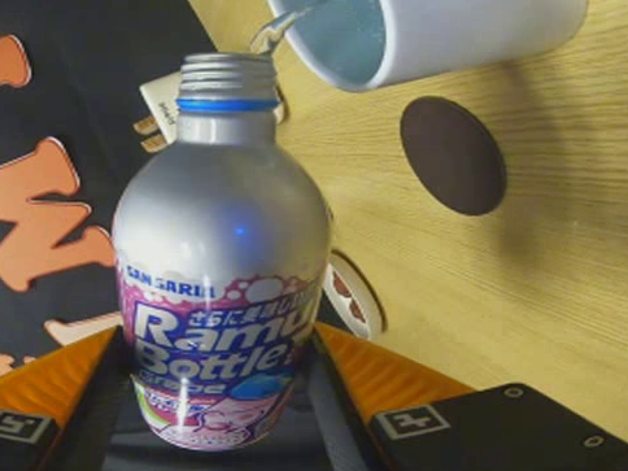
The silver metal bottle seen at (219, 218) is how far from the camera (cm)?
9.9cm
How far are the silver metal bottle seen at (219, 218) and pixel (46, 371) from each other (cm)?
7.4cm
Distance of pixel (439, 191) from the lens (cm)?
31.8cm
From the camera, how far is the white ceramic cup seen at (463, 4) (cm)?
10.2cm
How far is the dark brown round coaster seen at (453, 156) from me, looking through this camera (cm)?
27.7cm
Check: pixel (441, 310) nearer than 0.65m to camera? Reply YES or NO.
YES
